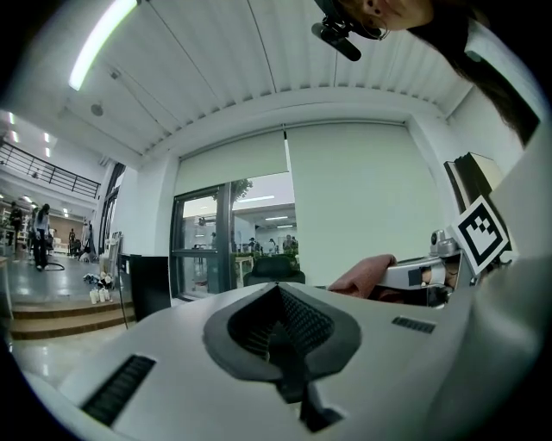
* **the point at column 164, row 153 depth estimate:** 163cm
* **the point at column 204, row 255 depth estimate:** 144cm
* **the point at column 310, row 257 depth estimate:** 113cm
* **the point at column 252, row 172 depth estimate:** 143cm
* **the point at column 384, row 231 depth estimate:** 102cm
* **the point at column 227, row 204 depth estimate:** 149cm
